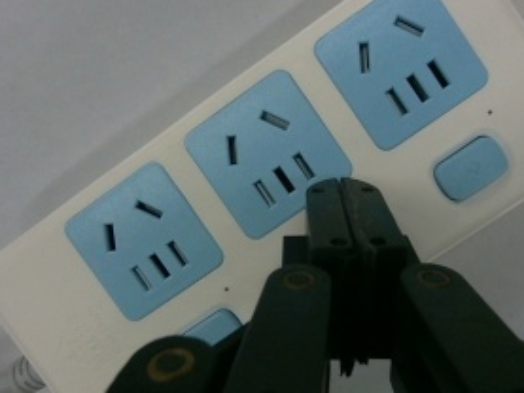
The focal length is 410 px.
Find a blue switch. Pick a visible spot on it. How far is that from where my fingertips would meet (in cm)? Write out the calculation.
Where the fingertips would meet: pixel (341, 212), depth ≈ 11.4 cm
Blue switch: pixel (471, 169), depth ≈ 10.7 cm
Ahead = object depth - fingertip depth = 10.7 - 11.4 = -0.7 cm
Right of the fingertips ≈ 3.3 cm
Down from the fingertips ≈ -1.2 cm
Straight-line distance = √(ahead² + right² + down²) = √((-0.7)² + 3.3² + (-1.2)²) = 3.6 cm
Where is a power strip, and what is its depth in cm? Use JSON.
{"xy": [411, 99], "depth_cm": 10.7}
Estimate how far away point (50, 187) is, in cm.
14.2
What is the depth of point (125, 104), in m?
0.139
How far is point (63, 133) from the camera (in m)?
0.141
